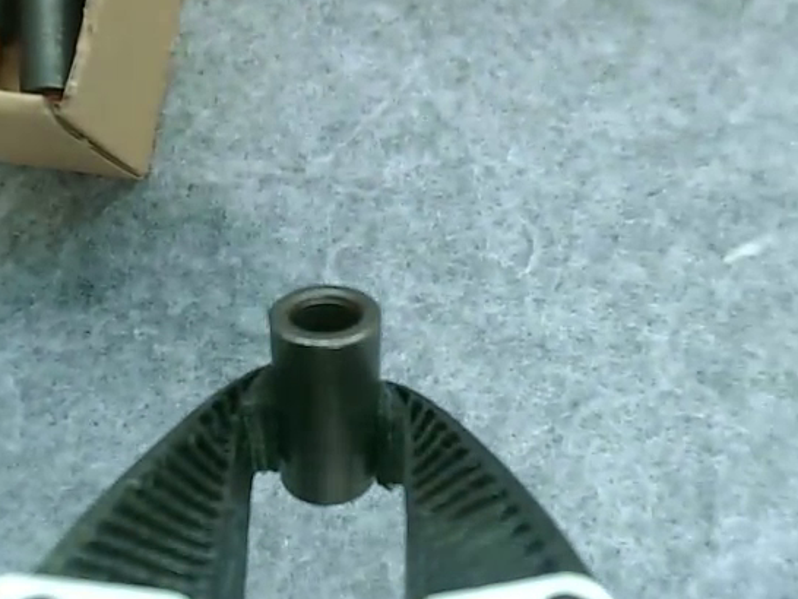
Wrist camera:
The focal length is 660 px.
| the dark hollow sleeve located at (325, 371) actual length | 1.6 inches |
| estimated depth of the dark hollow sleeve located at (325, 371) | 4.2 inches |
